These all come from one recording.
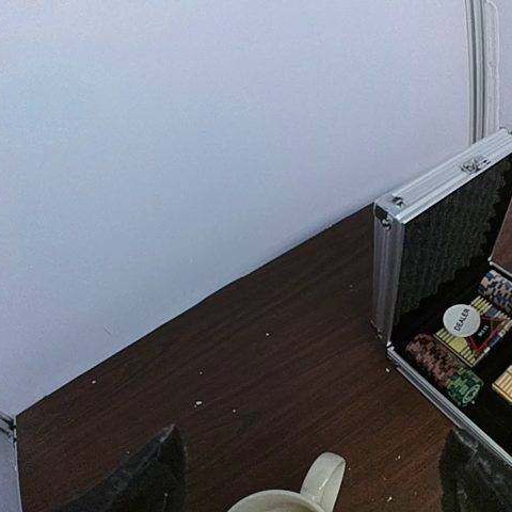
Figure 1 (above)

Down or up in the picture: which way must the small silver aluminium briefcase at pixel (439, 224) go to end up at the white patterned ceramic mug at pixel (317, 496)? Down
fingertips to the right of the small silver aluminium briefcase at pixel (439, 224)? No
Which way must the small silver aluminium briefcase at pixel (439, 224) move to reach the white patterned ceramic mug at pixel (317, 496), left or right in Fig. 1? Left
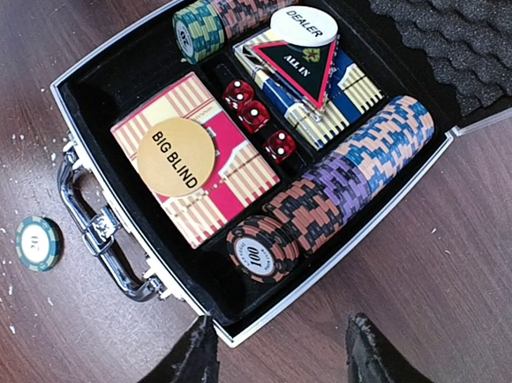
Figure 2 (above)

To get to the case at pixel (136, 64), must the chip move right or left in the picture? Right
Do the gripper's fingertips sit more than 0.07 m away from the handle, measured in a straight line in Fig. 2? Yes
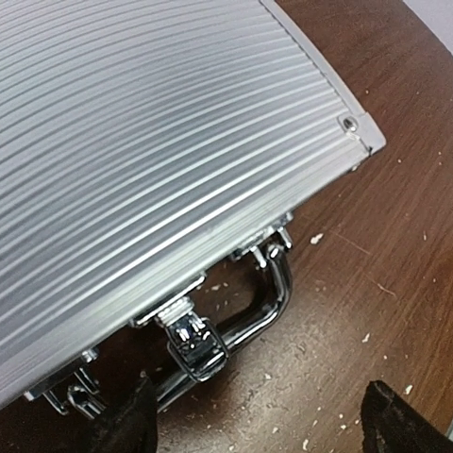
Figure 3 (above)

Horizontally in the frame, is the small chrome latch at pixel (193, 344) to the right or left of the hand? Left
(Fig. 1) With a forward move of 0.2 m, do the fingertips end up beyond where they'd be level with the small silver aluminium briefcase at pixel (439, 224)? No
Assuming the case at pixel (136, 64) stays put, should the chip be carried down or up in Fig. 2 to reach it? Up
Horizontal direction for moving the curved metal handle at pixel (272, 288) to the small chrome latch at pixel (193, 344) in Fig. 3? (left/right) Left
